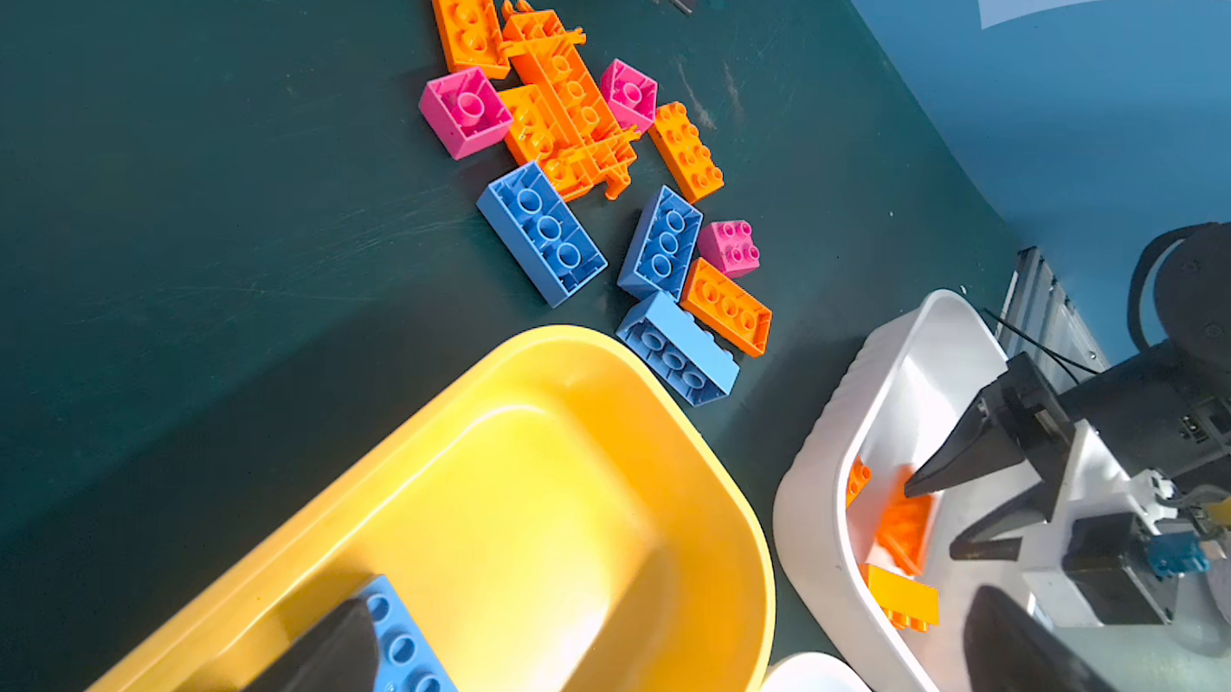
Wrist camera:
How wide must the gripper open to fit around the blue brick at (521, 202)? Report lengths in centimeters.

about 3.7 cm

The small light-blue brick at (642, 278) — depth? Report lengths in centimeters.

about 31.8 cm

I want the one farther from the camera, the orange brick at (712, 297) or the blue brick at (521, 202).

the orange brick

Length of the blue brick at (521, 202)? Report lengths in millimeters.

about 65 mm

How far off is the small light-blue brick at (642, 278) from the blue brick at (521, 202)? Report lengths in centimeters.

about 7.5 cm

